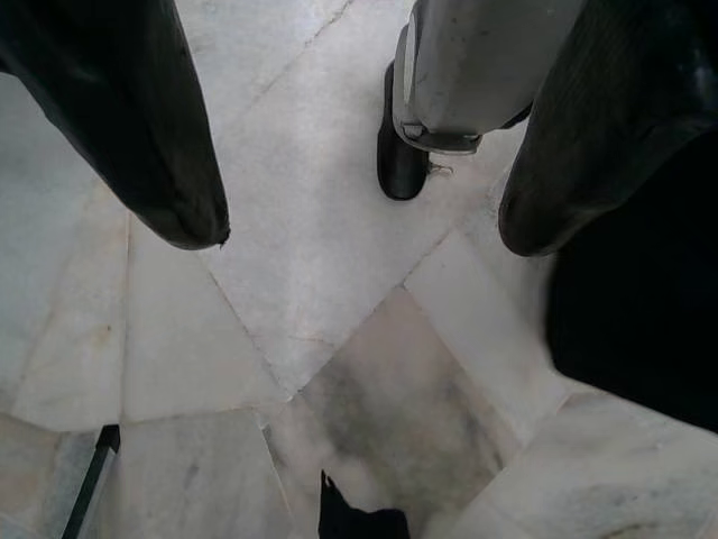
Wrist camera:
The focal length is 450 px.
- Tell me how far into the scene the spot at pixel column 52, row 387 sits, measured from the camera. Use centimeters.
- I'd estimate 60.1 centimeters.
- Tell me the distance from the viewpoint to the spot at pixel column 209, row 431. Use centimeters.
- About 60.9 centimeters.
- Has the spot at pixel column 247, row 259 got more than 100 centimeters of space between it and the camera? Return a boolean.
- False
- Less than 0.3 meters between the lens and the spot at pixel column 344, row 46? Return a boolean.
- False
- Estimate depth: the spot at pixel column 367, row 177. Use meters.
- Roughly 0.602 meters from the viewpoint.
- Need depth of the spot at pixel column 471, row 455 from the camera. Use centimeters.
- It's roughly 62.4 centimeters from the lens.
